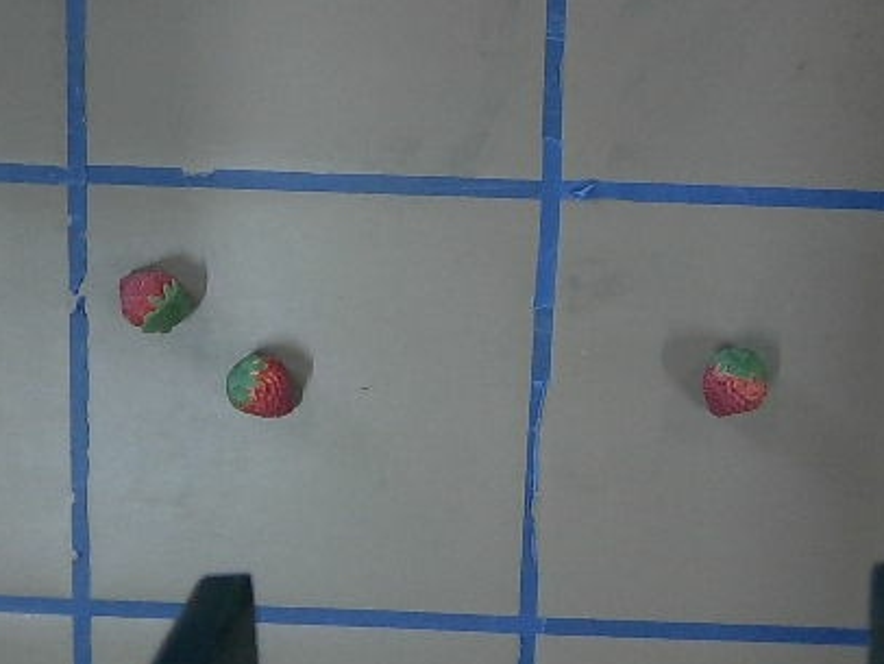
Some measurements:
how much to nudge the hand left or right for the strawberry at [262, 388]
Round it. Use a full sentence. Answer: I need to move sideways to line up with the strawberry at [262, 388], and the move is 12 centimeters to the left.
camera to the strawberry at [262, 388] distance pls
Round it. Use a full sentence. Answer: The strawberry at [262, 388] is at a depth of 51 centimeters.
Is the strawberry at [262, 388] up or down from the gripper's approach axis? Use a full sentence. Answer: To aim directly at the strawberry at [262, 388], the end effector must shift, in its own frame, down.
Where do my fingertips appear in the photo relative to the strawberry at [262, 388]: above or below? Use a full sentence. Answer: In the photo, the fingertips are below the strawberry at [262, 388].
